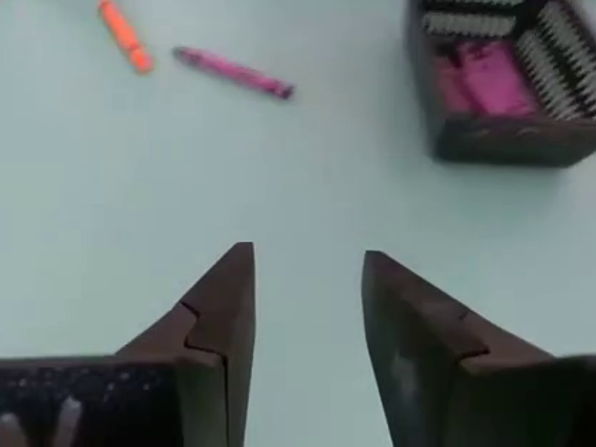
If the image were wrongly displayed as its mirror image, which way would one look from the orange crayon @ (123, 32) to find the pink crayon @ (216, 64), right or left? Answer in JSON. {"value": "left"}
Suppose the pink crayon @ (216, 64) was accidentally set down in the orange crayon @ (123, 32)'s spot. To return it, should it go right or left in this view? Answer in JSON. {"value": "right"}
